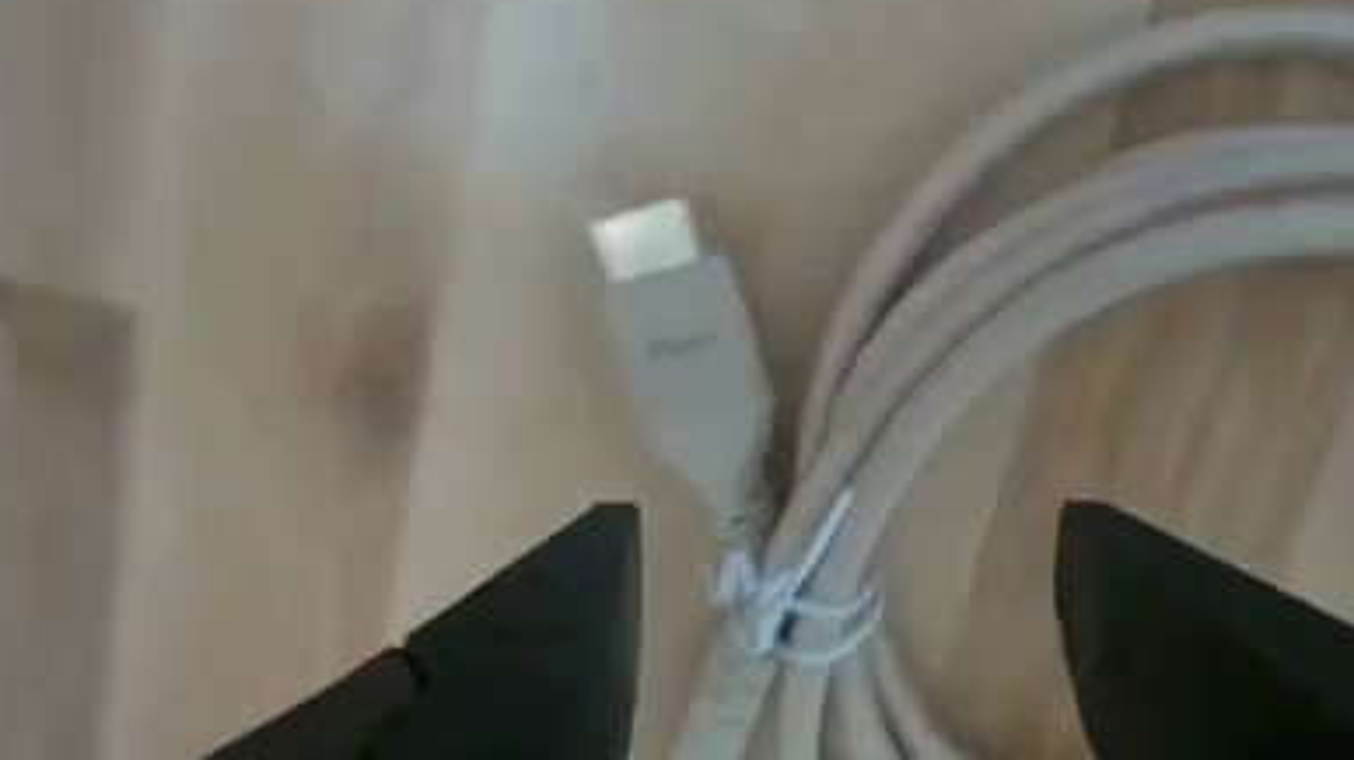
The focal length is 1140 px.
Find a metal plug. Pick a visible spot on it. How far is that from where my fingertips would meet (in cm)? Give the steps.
Where the fingertips would meet: at (857, 563), depth ≈ 11.0 cm
Metal plug: at (645, 250), depth ≈ 16.3 cm
Forward = object depth - fingertip depth = 16.3 - 11.0 = 5.3 cm
Right of the fingertips ≈ -2.5 cm
Down from the fingertips ≈ -3.5 cm
Straight-line distance = √(forward² + right² + down²) = √(5.3² + (-2.5)² + (-3.5)²) = 6.8 cm
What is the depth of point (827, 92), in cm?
15.9
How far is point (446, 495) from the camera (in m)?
0.178
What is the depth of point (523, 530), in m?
0.179
